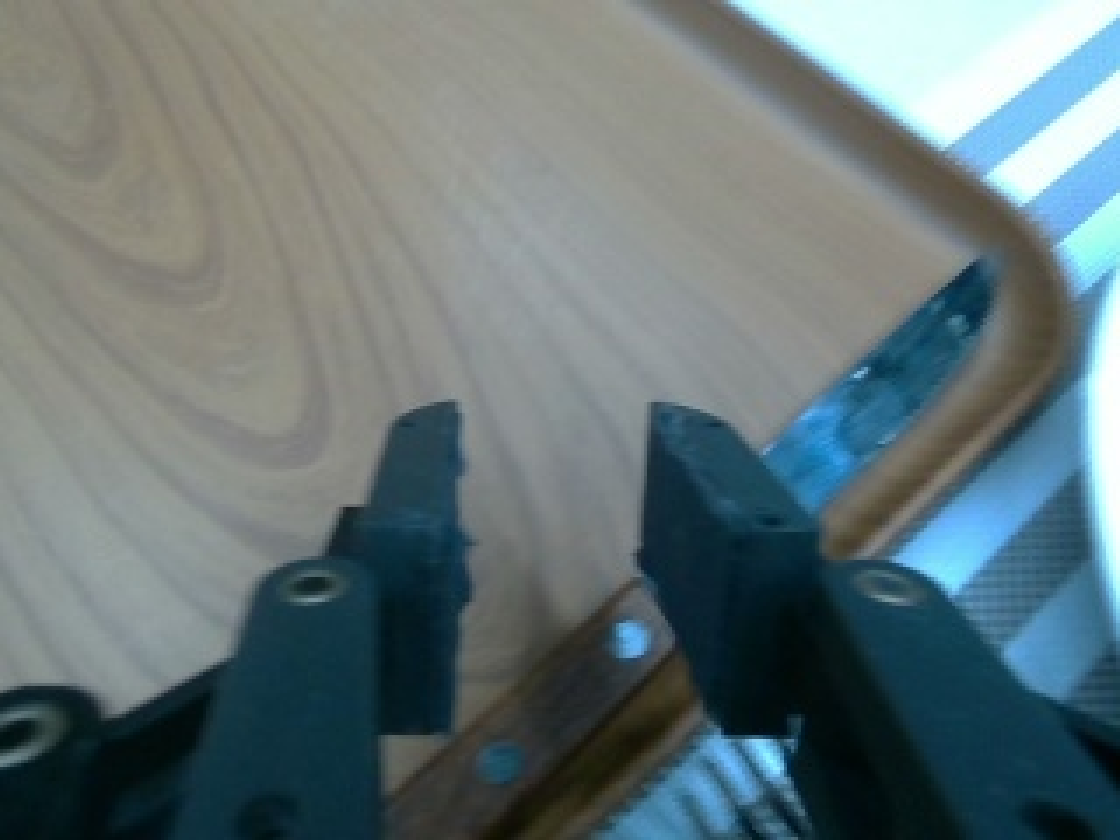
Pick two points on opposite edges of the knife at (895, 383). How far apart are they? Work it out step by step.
Physical span ≈ 1.4 cm
Opposite edges: (868, 353), (918, 407)
Span in pixels = √((918 - 868)² + (407 - 353)²) = 74 px
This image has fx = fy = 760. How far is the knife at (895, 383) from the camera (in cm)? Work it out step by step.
Distance from the camera = focal length × physical span / span in pixels = 760 × 1.4 / 74 = 14.4 cm
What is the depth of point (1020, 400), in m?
0.136
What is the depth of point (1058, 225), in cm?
17.2
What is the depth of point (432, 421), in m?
0.097
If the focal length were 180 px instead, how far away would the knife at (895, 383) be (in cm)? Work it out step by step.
Distance from the camera = focal length × physical span / span in pixels = 180 × 1.4 / 74 = 3.4 cm
